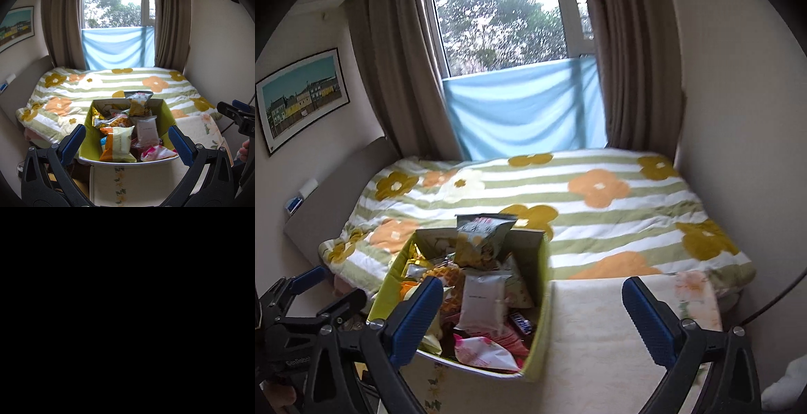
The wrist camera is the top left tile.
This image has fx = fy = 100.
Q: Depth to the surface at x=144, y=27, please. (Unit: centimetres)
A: 117
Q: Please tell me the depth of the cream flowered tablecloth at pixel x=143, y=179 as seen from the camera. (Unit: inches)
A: 11
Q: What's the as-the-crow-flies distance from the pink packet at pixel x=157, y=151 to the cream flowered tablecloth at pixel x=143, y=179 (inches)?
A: 6
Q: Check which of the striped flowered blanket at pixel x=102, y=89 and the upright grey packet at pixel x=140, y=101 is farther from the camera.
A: striped flowered blanket
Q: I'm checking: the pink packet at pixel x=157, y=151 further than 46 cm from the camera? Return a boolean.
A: false
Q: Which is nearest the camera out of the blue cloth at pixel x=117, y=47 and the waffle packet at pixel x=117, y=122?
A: waffle packet
